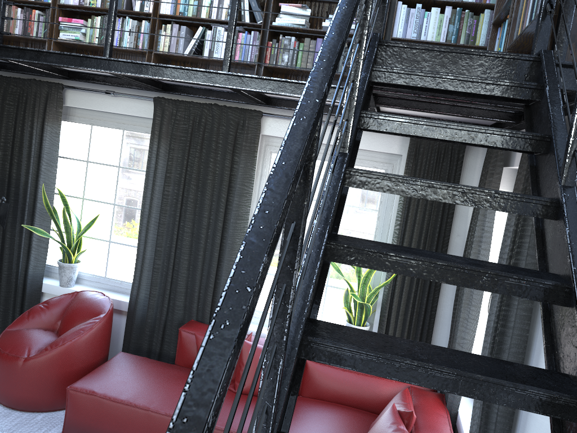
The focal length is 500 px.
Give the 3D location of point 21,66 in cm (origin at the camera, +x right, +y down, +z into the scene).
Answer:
(-236, -115, 442)

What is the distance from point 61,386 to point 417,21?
142 inches

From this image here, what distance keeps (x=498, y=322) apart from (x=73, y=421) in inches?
107

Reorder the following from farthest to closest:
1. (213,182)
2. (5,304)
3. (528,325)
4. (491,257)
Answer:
1. (5,304)
2. (213,182)
3. (491,257)
4. (528,325)

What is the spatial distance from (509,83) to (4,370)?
12.1 ft

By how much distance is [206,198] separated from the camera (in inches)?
159

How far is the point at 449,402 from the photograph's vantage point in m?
3.27

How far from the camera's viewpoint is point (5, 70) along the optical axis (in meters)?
4.42

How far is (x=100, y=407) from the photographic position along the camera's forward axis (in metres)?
3.25

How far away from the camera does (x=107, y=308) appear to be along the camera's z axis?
3.91m

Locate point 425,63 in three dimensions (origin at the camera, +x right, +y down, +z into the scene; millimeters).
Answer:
(479, -464, 1749)

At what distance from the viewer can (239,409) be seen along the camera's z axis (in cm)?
330

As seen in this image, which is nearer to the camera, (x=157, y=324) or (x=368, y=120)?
(x=368, y=120)

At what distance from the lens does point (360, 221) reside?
4.07 meters

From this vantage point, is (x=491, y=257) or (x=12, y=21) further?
(x=12, y=21)

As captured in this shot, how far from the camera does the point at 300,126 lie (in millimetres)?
725

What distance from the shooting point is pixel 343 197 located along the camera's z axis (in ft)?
4.81

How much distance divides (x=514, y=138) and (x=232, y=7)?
218cm

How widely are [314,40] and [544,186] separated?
258cm

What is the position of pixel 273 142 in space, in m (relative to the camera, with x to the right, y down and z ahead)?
(-0.13, -0.45, 4.17)

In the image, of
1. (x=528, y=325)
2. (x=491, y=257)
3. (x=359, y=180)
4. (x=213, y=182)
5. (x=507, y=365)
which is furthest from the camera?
(x=213, y=182)

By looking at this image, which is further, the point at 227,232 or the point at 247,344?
the point at 227,232

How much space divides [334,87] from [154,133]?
5.96 feet
